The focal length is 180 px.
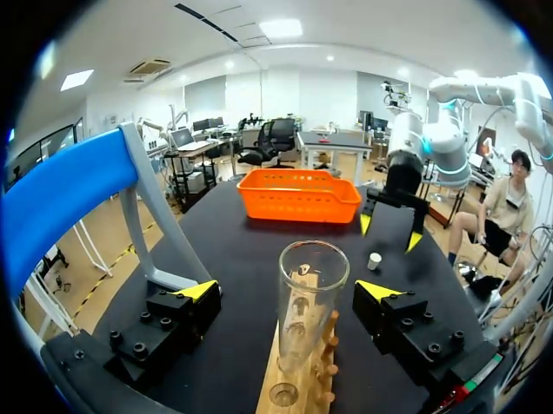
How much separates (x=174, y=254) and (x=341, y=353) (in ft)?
1.189

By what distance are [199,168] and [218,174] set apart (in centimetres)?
56.0

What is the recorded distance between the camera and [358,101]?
417.9 cm

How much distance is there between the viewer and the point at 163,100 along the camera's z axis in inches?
164.58

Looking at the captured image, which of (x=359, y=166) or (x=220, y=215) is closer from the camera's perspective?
(x=220, y=215)

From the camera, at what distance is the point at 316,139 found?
6.150ft

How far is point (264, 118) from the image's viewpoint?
484.7cm

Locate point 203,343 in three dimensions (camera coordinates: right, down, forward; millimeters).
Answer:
(-103, 183, 186)

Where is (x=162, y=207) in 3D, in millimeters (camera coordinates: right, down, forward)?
(-133, -1, 185)

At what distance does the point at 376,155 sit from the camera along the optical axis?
168.09 inches

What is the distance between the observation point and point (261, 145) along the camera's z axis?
2376mm

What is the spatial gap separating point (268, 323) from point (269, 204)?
27.0cm

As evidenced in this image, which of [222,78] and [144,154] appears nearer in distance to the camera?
[144,154]

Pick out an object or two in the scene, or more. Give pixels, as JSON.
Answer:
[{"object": "clear test tube", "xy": [311, 294]}]

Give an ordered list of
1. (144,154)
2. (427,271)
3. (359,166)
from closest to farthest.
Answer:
(144,154), (427,271), (359,166)

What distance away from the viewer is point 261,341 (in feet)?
0.637

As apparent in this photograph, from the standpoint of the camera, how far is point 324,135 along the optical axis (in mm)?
2161

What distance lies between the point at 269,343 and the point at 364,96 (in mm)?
5636
